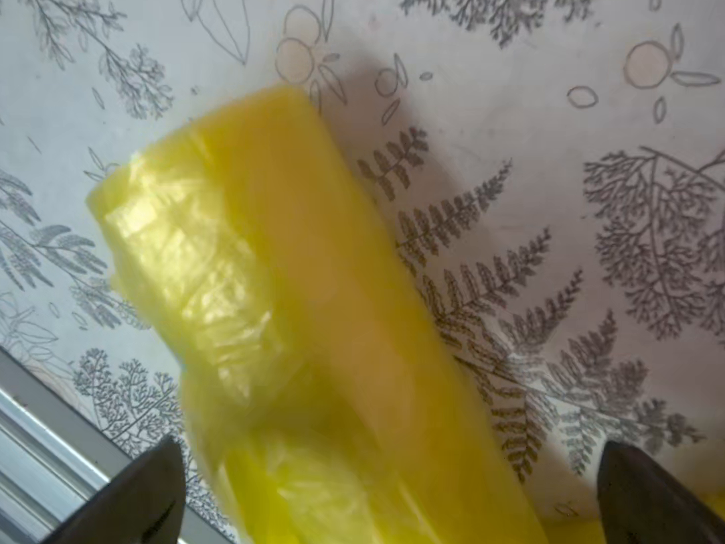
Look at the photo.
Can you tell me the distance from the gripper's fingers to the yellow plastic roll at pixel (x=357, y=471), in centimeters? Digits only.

1.1

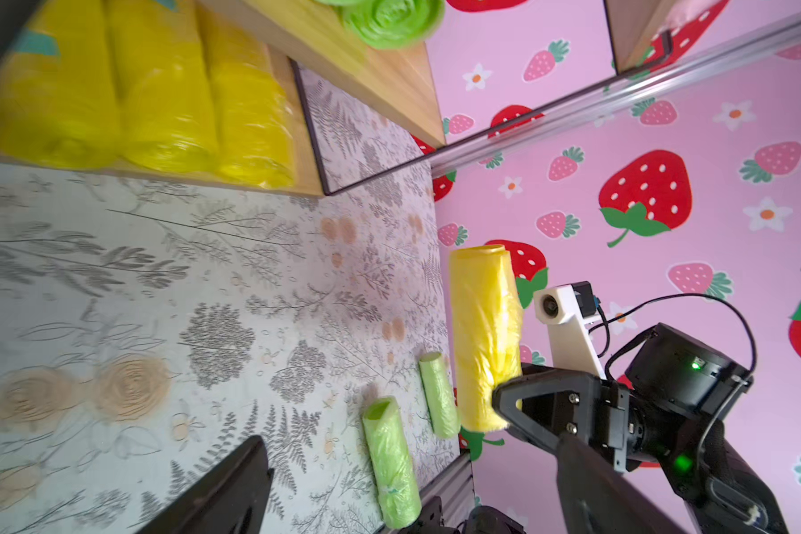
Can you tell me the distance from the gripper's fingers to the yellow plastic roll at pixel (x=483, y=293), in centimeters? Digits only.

13.4

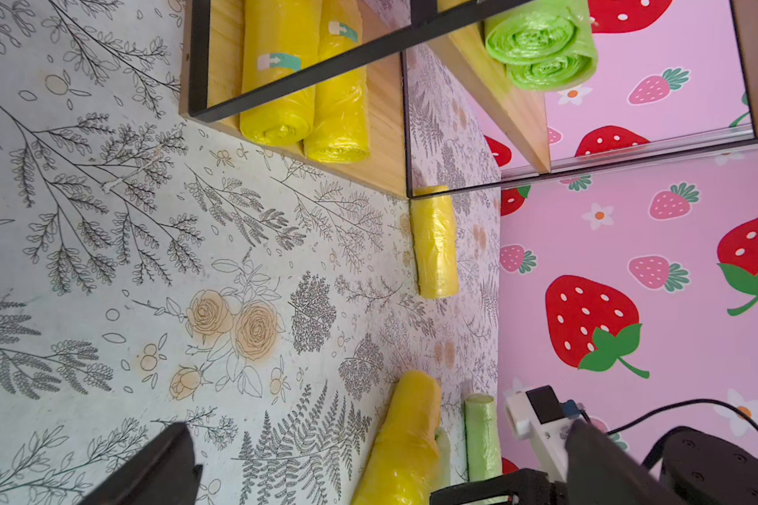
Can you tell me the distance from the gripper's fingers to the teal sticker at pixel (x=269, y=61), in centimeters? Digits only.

22.4

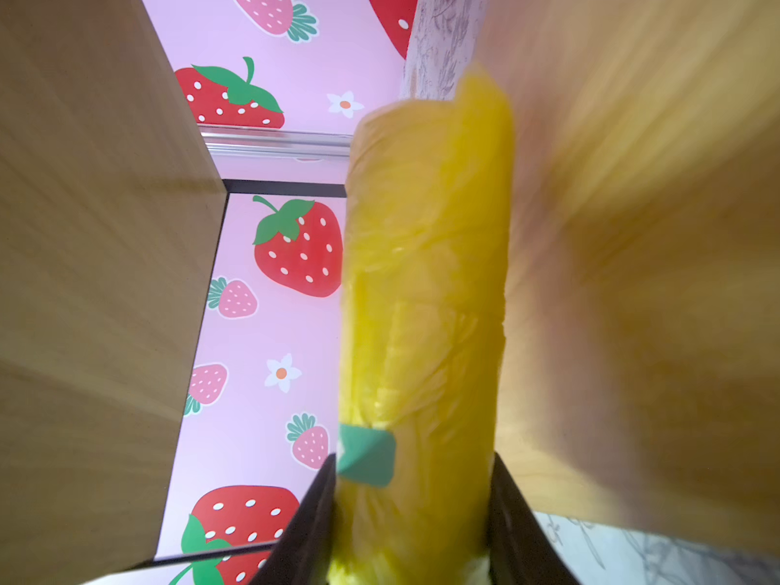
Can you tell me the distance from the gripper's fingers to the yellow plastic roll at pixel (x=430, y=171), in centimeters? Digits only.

7.8

